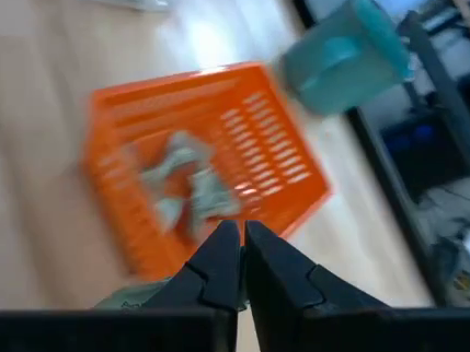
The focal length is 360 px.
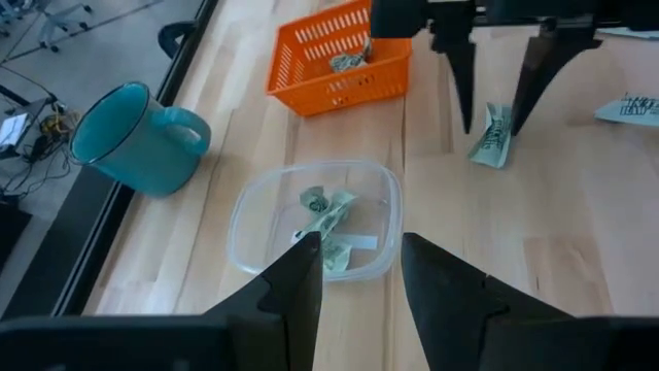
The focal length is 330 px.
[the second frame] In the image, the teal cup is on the left.
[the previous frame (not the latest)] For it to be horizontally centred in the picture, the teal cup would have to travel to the left.
